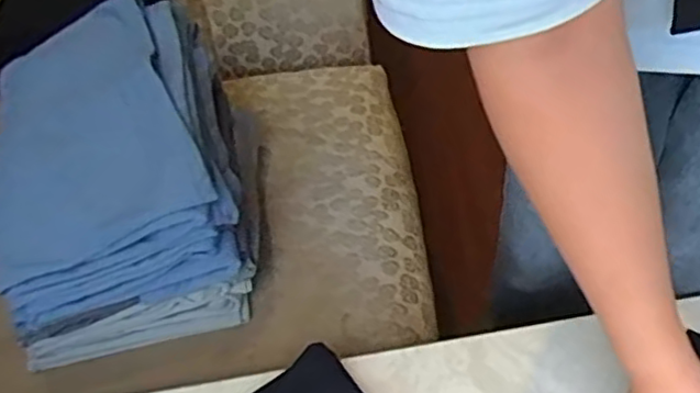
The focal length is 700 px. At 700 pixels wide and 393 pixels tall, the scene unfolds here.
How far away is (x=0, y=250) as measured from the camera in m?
0.570

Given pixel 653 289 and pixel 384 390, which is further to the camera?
pixel 384 390

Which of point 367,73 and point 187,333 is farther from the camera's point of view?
point 367,73

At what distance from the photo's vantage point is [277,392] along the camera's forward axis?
519 millimetres

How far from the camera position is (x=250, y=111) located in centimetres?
83.2

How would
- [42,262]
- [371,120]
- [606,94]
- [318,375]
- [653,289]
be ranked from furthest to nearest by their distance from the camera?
[371,120], [42,262], [318,375], [653,289], [606,94]

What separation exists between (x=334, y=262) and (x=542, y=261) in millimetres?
195

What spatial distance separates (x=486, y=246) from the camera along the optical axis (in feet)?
3.984

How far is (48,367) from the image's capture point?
63.8 cm

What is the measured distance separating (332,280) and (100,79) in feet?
0.857

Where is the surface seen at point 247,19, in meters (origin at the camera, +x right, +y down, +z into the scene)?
(-0.119, -0.213, 0.887)

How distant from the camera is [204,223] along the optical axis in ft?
1.832

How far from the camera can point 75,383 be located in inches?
25.21

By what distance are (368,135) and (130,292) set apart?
317 millimetres

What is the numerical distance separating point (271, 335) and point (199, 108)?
20.5 centimetres

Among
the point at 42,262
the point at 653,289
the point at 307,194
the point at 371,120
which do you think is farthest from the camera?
the point at 371,120

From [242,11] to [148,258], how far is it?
1.348ft

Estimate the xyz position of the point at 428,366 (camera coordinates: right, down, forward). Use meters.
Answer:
(0.060, 0.130, 0.529)

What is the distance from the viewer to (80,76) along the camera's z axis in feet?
2.124

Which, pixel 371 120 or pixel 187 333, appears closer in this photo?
pixel 187 333

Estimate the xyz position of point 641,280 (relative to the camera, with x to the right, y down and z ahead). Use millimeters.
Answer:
(150, 43, 345)

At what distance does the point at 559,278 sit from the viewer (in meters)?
0.607

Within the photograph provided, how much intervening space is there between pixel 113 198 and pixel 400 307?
0.823 ft
